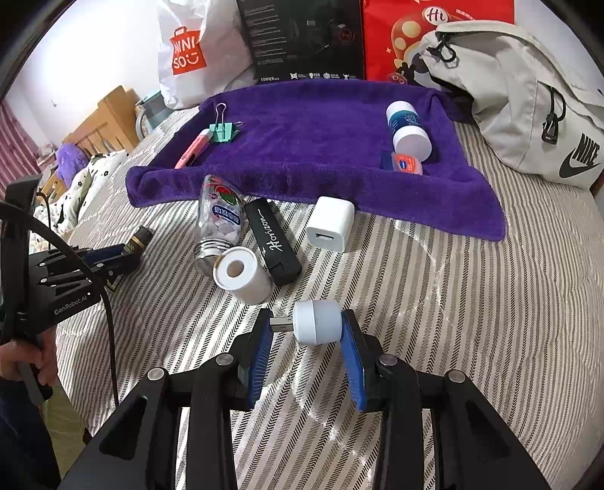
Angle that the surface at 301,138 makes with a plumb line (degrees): 89
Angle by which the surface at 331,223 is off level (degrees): 2
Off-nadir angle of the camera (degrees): 34
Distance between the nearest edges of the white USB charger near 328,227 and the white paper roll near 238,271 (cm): 3.6
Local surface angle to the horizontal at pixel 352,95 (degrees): 60
